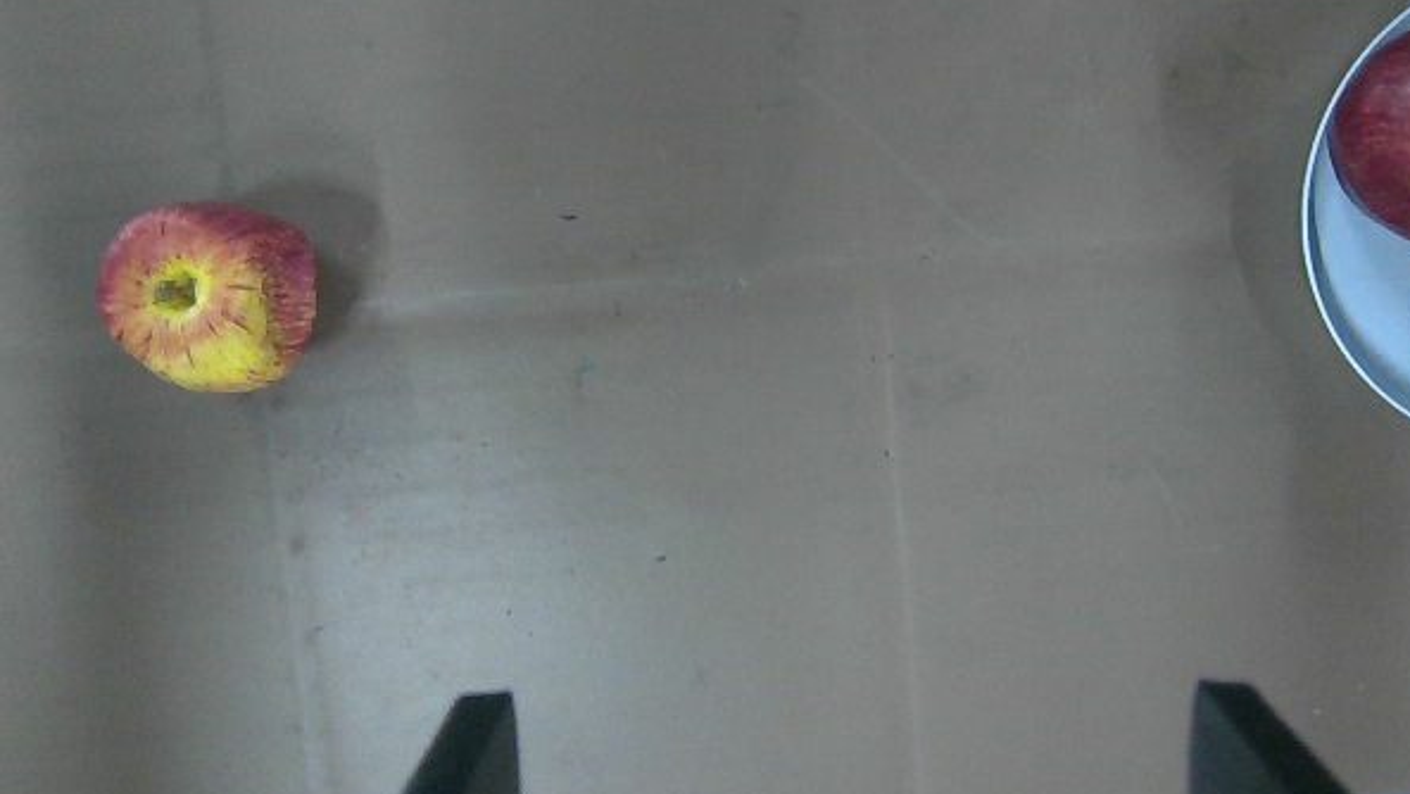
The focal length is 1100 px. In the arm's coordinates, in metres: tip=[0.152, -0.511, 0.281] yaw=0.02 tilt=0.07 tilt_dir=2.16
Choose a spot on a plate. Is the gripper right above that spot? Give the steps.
Plate: pixel (1366, 269)
Where the gripper would land: (827, 441)
Offset right in the image ≈ 0.203 m
Offset up in the image ≈ 0.063 m
Image right, in the arm's axes = (cos(yaw), sin(yaw)) = (cos(0.02), sin(0.02)) = (1.000, 0.020)
Image up, in the arm's axes = (-sin(yaw), cos(yaw)) = (-0.020, 1.000)
Move = offset right × image right + offset up × image up = 0.203 × (1.000, 0.020) + 0.063 × (-0.020, 1.000) = (0.202, 0.067) m
Goal = tip + move = (0.152, -0.511) + (0.202, 0.067) = (0.354, -0.444) m
Distance to move = √(0.202² + 0.067²) = 0.213 m
Lined up (within 0.02 m)? 0.213 ≥ 0.02, so no
